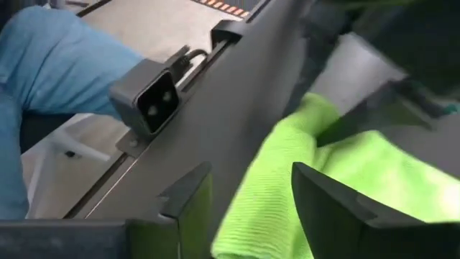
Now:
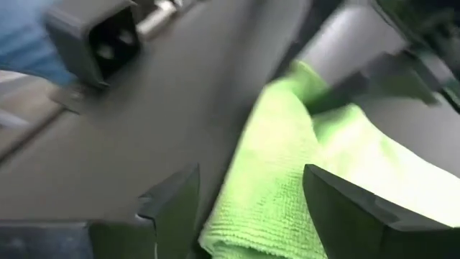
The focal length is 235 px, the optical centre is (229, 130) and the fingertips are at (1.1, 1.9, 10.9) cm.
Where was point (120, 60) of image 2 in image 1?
[164, 115]
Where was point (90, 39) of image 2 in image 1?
[138, 104]
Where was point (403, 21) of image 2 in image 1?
[394, 61]
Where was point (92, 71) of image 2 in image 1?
[144, 126]
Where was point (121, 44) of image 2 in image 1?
[164, 103]
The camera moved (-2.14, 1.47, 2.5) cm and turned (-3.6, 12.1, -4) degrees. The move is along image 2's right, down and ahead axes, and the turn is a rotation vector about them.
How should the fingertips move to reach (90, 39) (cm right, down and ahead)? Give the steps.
In image 1: (138, 104)
Lens distortion: small
Without the rotation = (138, 104) rotated by (3.6, -12.1, 4) degrees = (76, 76)
Disparity in y = 76 - 39 = 37 px
Pixels from centre = 76 - 130 = -54 px
Depth = (focal length * move down - pixels from centre * move ahead) / disparity = (235 * 1.47 - (-54) * 2.5) / 37 = (345.45 - (-135)) / 37 = 480.45 / 37 = 13.0 cm
Right of the camera = (x - centre x) * depth / focal length = (90 - 229) * 13.0 / 235 = -7.7 cm
Down from the camera = (y - centre y) * depth / focal length = (39 - 130) * 13.0 / 235 = -5.0 cm
From the fingertips = (right, down, depth) - fingertips = (-7.7, -5.0, 13.0) - (1.1, 1.9, 10.9) = (-8.8, -6.9, 2.1) cm
Would the fingertips close on that exact spot? no
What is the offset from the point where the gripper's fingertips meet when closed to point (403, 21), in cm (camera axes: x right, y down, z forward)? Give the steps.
In image 1: (394, 61)
Lens distortion: small
Without the rotation = (394, 61) rotated by (3.6, -12.1, 4) degrees = (335, 63)
Disparity in x = 335 - 403 = -68 px
Pixels from centre = 335 - 229 = 106 px
Depth = (focal length * move right - pixels from centre * move ahead) / disparity = (235 * (-2.14) - 106 * 2.5) / (-68) = (-502.9 - 265) / (-68) = -767.9 / (-68) = 11.3 cm
Right of the camera = (x - centre x) * depth / focal length = (403 - 229) * 11.3 / 235 = 8.4 cm
Down from the camera = (y - centre y) * depth / focal length = (21 - 130) * 11.3 / 235 = -5.2 cm
From the fingertips = (right, down, depth) - fingertips = (8.4, -5.2, 11.3) - (1.1, 1.9, 10.9) = (7.3, -7.1, 0.4) cm
Would the fingertips close on that exact spot? no
